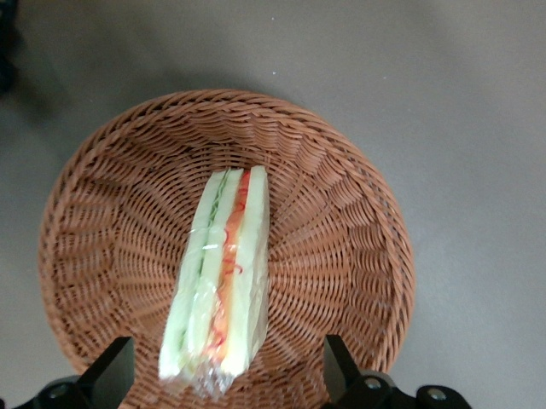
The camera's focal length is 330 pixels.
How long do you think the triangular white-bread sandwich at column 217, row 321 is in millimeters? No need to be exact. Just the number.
142
